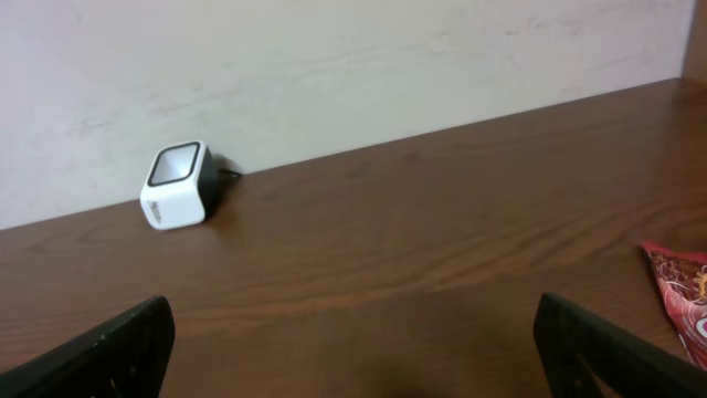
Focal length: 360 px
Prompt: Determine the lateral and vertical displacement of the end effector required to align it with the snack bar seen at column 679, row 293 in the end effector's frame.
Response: To center the snack bar seen at column 679, row 293 on the tool axis, the gripper moves 0.237 meters to the right and 0.098 meters down.

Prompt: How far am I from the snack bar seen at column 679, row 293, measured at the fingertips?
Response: From the fingertips, the distance to the snack bar seen at column 679, row 293 comes to 0.290 meters.

